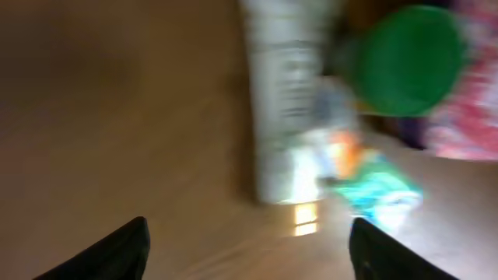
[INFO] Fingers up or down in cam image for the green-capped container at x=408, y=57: up
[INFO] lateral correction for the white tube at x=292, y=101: right
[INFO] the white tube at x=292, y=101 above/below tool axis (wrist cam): up by 0.02 metres
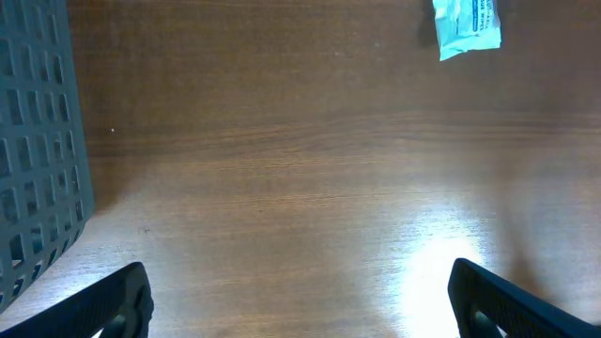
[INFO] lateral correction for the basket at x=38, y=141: left
